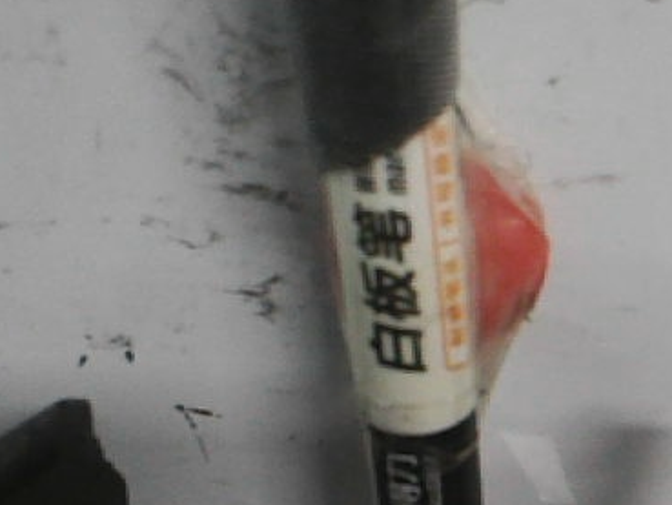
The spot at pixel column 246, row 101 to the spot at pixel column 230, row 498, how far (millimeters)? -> approx 65 millimeters
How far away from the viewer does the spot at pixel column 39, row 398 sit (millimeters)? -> 142 millimeters or so.
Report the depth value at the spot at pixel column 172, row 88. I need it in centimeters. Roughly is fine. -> I'd estimate 12 centimeters.
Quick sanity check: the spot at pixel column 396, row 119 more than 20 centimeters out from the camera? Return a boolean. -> False
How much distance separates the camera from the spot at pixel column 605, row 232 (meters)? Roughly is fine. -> Looks like 0.12 meters.
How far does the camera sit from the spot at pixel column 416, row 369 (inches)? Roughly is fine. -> 4 inches from the camera.
